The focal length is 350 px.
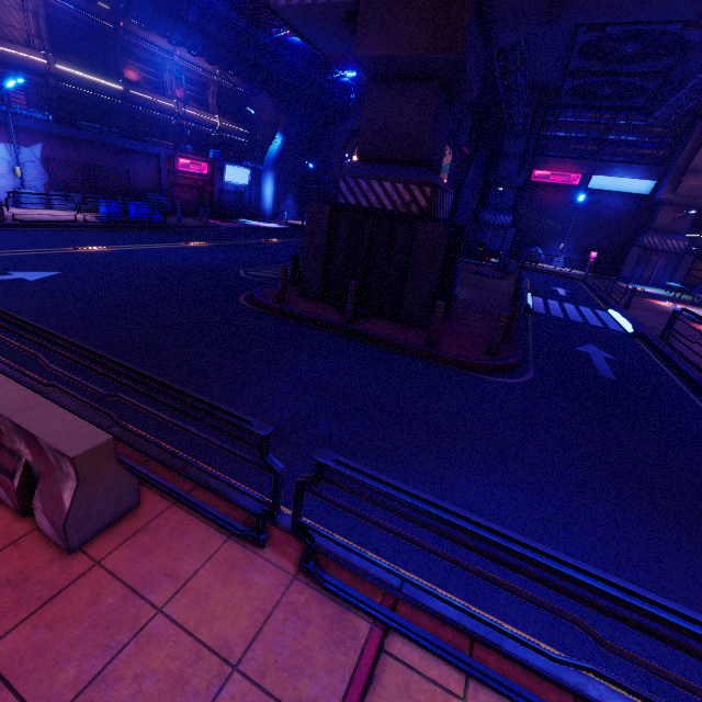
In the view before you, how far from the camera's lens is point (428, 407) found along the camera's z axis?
20.1 ft

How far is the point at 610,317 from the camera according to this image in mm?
15625

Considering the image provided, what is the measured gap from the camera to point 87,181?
901 inches

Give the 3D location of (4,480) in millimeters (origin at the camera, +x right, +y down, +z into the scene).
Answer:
(-2933, 1102, 2975)

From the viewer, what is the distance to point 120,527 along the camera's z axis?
122 inches

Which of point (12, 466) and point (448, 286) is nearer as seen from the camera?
point (12, 466)

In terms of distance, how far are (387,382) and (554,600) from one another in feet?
13.5

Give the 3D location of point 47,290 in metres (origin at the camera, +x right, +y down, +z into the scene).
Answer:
(-7.64, -1.53, 8.84)

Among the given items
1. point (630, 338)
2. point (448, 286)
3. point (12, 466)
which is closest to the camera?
point (12, 466)

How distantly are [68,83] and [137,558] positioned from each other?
35.2 metres

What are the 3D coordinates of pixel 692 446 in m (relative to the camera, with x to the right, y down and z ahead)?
(6.00, 1.68, 6.16)

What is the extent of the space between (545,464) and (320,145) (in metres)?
42.2

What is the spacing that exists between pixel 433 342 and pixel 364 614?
6.34 meters

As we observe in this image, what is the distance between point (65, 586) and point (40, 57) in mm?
34239

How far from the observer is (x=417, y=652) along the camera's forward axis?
2.53 metres

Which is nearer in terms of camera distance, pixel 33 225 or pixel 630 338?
pixel 630 338

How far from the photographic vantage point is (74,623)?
2402mm

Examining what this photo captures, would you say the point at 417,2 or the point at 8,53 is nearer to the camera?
the point at 417,2

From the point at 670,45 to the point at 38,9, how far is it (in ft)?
121

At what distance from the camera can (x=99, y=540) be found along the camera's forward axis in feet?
9.71

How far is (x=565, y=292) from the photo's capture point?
20.6 metres

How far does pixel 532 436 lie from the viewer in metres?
5.76

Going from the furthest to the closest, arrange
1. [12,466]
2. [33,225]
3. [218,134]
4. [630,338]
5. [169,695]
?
[218,134]
[33,225]
[630,338]
[12,466]
[169,695]
